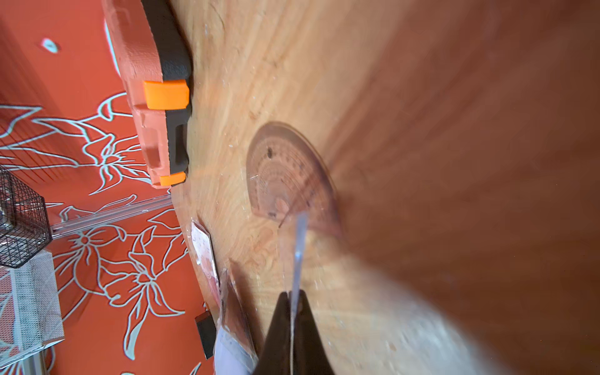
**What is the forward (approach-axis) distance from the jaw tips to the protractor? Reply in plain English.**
4.6 centimetres along the approach axis.

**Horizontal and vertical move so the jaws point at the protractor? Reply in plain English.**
Translate 0.3 centimetres to the left and 3.1 centimetres up.

